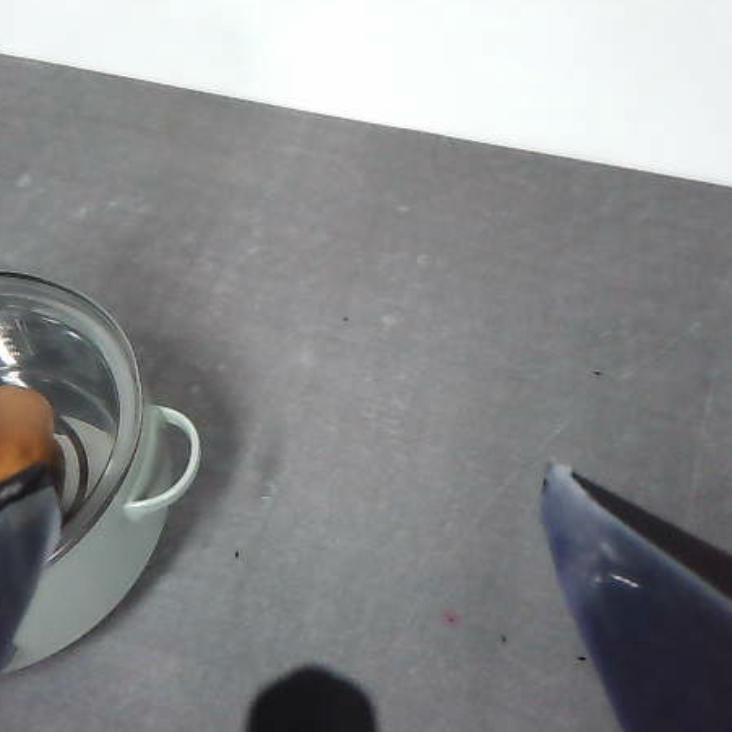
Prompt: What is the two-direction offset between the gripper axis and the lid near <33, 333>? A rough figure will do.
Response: Left: 7 inches / down: 4 inches

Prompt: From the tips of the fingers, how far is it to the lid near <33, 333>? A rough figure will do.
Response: Approx. 17 inches

